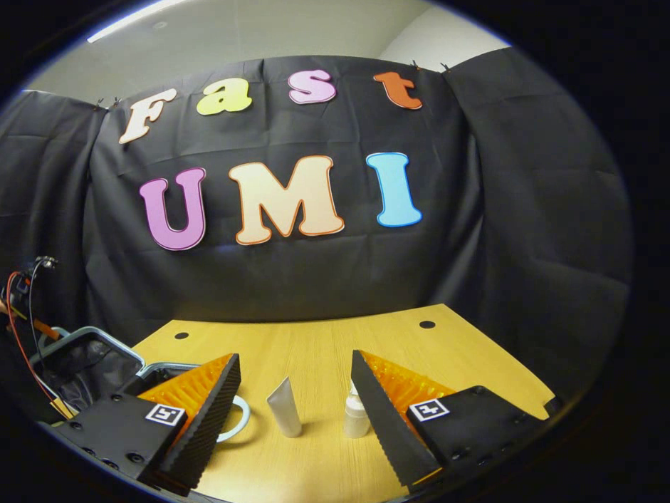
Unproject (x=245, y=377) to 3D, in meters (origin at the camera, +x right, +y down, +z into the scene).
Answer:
(-0.205, 0.356, 0.450)

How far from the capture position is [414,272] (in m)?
0.805

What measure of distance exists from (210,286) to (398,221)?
0.714 m

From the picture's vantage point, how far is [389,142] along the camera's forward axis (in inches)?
29.49

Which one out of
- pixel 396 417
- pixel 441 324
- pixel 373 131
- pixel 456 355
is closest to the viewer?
pixel 396 417

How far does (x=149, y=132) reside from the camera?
0.592 meters

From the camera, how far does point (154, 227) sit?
0.646 metres

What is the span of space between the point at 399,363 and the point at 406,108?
1.024m

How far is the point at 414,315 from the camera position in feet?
2.491

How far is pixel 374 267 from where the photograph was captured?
0.782 metres

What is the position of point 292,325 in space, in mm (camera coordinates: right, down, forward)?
(-144, 295, 757)

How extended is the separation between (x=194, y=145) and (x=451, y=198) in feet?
3.267

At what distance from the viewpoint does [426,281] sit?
82.1 centimetres

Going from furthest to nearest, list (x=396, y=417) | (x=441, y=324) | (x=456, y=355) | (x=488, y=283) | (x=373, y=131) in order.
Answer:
(x=488, y=283) → (x=373, y=131) → (x=441, y=324) → (x=456, y=355) → (x=396, y=417)

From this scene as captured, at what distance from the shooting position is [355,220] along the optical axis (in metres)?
0.757

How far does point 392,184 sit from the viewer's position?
2.491 ft

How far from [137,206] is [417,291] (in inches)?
45.68

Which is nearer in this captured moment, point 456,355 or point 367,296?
point 456,355

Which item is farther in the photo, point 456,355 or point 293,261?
point 293,261

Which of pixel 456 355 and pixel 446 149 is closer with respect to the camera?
pixel 456 355

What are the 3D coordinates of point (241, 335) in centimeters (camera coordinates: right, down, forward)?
(-30.3, 32.4, 67.1)

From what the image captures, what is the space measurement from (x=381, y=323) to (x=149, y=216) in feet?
3.137

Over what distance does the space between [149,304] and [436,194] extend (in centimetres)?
124.3
